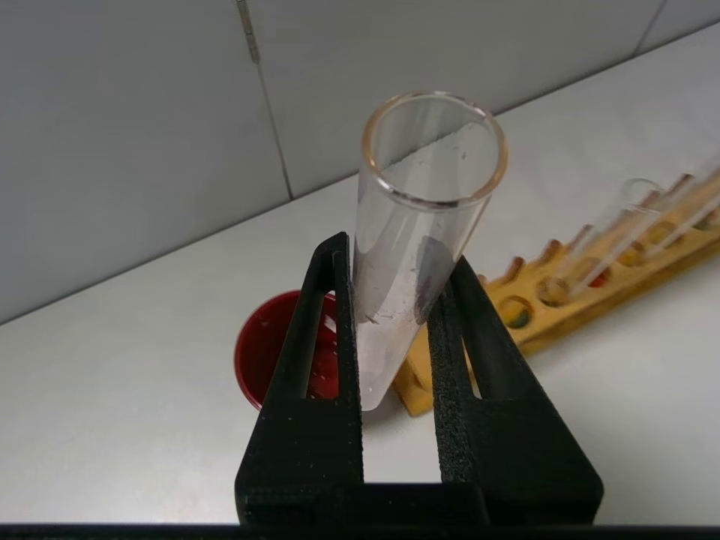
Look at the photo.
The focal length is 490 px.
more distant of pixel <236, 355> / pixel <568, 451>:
pixel <236, 355>
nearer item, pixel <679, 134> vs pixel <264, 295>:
pixel <264, 295>
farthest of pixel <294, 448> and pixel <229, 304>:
pixel <229, 304>
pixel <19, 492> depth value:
34 centimeters
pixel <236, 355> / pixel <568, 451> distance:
24 centimeters
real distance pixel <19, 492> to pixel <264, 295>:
23 centimeters
